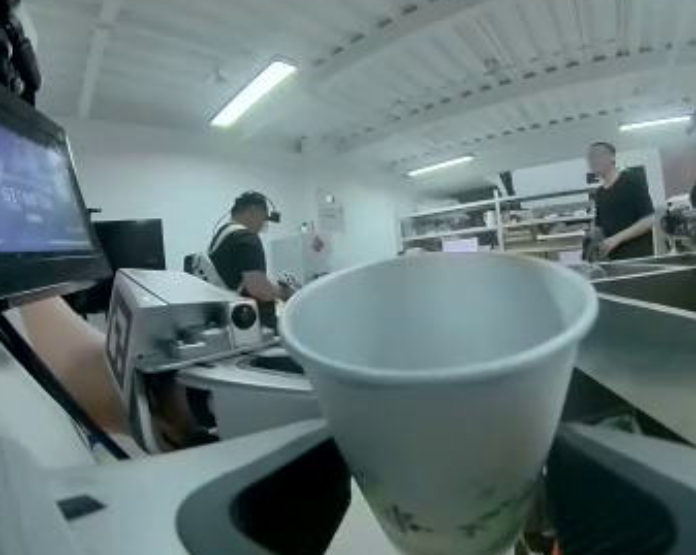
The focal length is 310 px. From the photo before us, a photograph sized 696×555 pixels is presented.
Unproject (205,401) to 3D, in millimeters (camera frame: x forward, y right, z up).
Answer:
(175, -83, -69)

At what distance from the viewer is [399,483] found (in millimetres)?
65

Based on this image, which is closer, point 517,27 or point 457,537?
point 457,537

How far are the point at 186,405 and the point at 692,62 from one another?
3.530 metres

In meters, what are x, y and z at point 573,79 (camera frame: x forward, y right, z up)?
(2.013, 1.925, 1.863)

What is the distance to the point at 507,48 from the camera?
1932 millimetres

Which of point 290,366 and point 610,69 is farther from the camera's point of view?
point 610,69

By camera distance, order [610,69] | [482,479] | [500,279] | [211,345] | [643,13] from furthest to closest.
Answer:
1. [610,69]
2. [643,13]
3. [211,345]
4. [500,279]
5. [482,479]

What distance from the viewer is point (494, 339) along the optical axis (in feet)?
0.292

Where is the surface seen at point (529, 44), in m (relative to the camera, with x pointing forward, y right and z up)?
(1.822, 1.323, 1.914)

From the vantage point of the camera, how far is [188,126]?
3.209 meters

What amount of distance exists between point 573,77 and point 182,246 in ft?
13.552

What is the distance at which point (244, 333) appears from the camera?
22.4 centimetres

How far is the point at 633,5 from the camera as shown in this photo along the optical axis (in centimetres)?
106.8

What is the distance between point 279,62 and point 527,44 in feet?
6.237

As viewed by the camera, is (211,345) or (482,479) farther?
(211,345)

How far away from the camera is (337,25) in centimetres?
193.5

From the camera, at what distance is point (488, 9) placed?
1436 mm

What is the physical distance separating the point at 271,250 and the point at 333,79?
2040 mm

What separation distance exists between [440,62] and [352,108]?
117.2 cm

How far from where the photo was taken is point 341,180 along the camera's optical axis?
4.188m

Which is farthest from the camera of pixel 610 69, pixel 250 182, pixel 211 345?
pixel 250 182

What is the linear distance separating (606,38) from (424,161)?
2.802 metres
